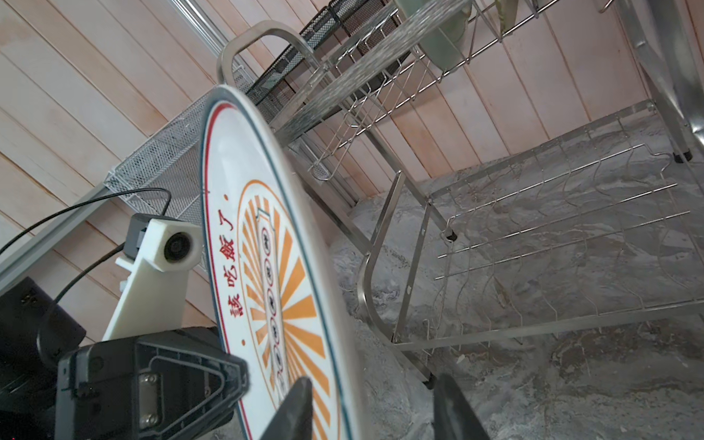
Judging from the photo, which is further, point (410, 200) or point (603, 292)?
point (410, 200)

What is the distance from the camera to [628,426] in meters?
0.277

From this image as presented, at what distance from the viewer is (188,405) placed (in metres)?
0.236

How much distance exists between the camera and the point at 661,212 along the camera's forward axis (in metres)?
0.364

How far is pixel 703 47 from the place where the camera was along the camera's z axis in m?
0.402

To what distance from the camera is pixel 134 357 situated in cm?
22.9

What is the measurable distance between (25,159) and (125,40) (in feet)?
0.971

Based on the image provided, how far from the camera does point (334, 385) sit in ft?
0.206

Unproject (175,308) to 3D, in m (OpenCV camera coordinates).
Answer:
(-0.129, 0.060, 0.271)

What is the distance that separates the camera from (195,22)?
2.699ft

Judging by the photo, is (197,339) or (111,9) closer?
(197,339)

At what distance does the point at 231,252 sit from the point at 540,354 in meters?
0.331

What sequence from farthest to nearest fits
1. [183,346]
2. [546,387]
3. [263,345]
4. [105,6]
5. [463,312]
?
[105,6]
[463,312]
[546,387]
[183,346]
[263,345]

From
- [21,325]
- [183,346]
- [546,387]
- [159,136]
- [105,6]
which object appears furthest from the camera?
[105,6]

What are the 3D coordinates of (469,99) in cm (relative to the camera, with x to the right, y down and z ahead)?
(22.1, -21.4, 63.0)

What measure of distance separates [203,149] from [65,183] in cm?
68.9

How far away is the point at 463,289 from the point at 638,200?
236 millimetres

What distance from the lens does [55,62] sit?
687mm

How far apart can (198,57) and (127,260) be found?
73.3 cm

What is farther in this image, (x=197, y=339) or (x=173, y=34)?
(x=173, y=34)

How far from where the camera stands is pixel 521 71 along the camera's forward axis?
54.3 centimetres

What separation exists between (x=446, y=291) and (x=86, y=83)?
78.2 centimetres

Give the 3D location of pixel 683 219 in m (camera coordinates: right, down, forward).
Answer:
(0.345, -0.001, 0.343)
